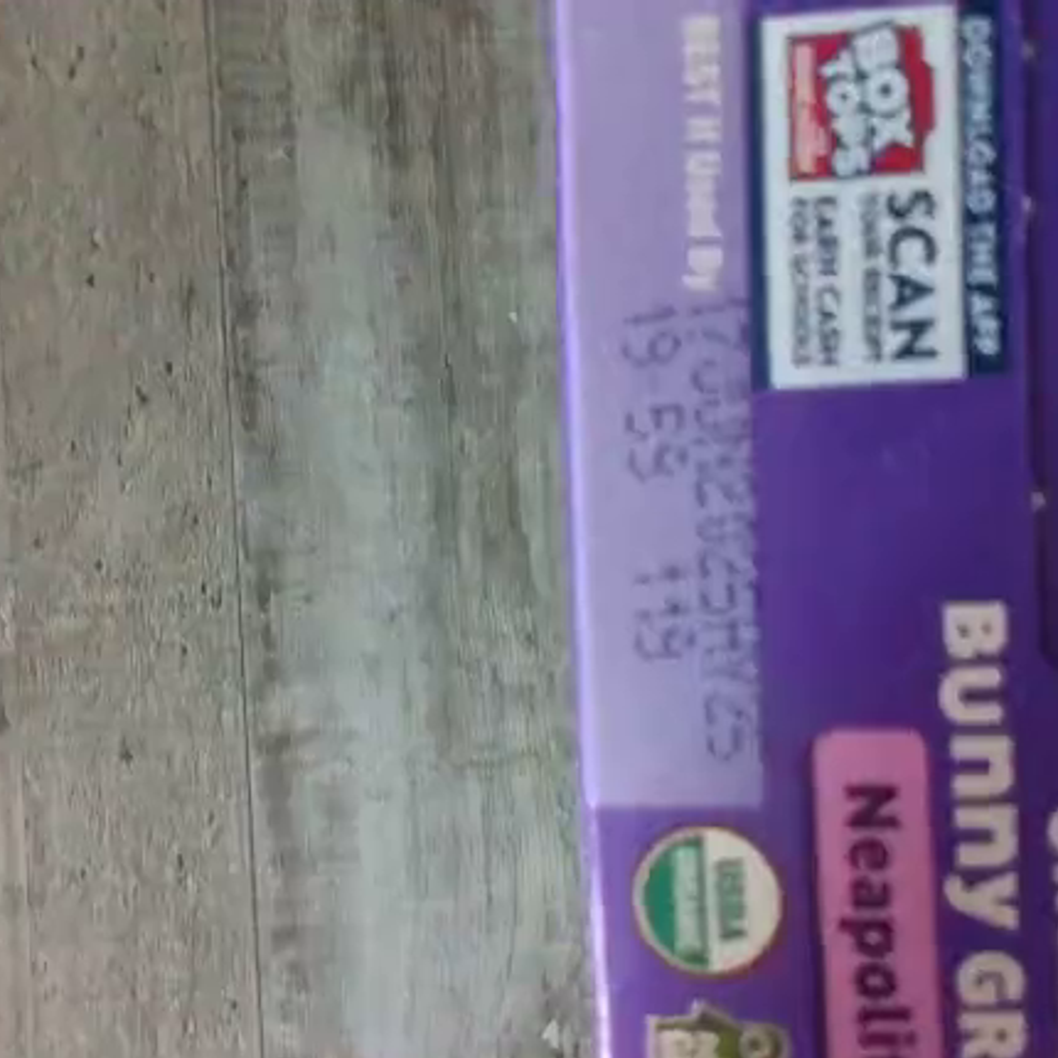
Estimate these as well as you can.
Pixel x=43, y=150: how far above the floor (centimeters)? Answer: 0.0
